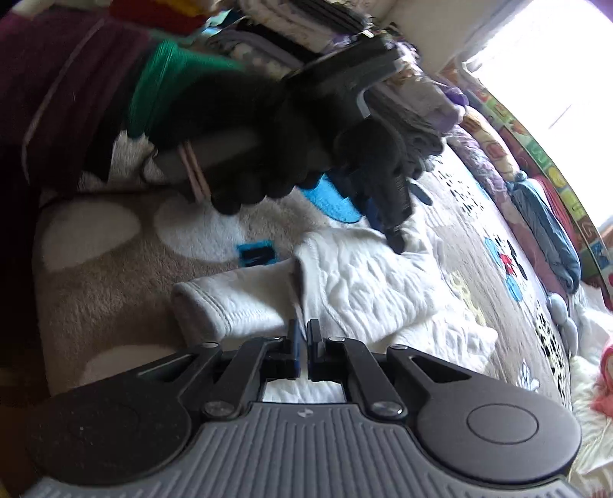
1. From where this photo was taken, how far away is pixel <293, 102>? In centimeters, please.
16.1 cm
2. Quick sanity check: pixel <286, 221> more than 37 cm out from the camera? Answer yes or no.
no
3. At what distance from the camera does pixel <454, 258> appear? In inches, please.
17.3 in
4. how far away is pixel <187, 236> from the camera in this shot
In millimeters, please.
211 mm
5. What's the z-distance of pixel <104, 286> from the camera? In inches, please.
6.2 in
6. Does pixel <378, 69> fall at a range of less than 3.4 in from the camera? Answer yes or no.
no
